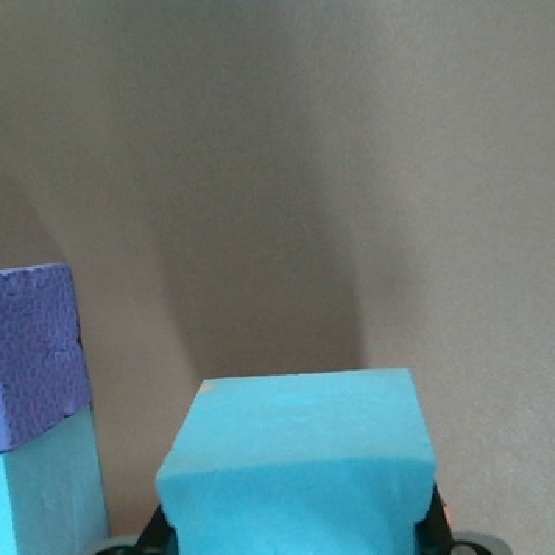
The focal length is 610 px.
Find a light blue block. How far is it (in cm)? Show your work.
Pixel: (298, 477)
Opposite edges: (164, 509), (426, 509)
Span in the image = 426 - 164 = 262 px
Real span ≈ 5.5 cm
Distance = focal length × real span / span in the image = 610 × 5.5 / 262 = 12.8 cm
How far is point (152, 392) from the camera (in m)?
0.249
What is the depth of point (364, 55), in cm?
23.2
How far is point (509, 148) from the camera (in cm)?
23.1
